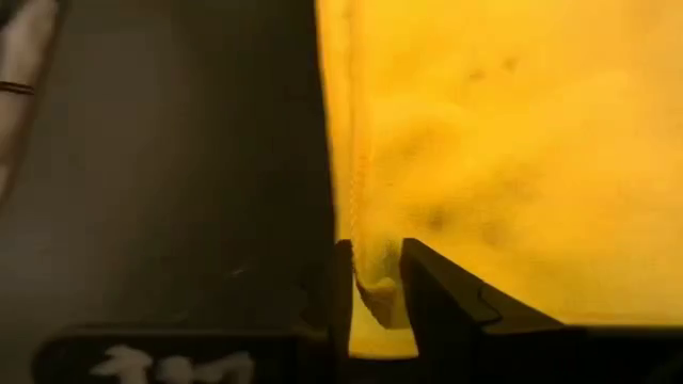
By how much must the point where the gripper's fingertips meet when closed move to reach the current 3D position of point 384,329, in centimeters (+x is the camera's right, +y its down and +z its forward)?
(0.4, 2.9, 1.2)

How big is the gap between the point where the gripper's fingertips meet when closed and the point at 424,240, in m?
0.028

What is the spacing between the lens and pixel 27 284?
16.3cm

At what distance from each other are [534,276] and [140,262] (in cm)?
16.1

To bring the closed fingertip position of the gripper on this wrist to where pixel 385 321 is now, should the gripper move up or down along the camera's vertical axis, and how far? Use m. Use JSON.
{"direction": "down", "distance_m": 0.026}

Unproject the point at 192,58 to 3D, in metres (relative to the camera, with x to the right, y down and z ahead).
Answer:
(-0.078, -0.070, 0.178)

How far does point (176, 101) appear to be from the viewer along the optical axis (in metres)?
0.173

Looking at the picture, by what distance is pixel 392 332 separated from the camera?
12.1cm

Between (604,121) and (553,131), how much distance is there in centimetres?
1.9

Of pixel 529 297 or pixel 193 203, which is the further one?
pixel 193 203

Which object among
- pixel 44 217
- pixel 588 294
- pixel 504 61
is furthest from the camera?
pixel 44 217

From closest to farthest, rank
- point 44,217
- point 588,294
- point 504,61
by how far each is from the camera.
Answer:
point 588,294 → point 504,61 → point 44,217

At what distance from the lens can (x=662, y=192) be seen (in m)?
0.121

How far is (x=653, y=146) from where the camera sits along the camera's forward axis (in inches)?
4.89

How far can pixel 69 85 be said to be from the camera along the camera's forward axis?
0.629ft

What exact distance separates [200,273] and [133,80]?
0.113 m

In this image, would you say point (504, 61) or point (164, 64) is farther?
point (164, 64)

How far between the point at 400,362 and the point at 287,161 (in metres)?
0.092

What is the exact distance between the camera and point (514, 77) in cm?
13.8

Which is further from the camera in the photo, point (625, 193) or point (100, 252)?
point (100, 252)

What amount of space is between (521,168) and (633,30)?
72 mm

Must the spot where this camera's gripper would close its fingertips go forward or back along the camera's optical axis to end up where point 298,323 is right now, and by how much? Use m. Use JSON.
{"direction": "back", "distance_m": 0.052}

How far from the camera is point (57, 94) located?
0.630ft

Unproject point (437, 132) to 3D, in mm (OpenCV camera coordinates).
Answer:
(37, -24, 137)

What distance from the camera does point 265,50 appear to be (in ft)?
0.558

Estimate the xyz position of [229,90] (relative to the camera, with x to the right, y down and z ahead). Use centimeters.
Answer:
(-5.5, -5.0, 16.8)

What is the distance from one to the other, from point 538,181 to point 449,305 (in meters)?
0.082
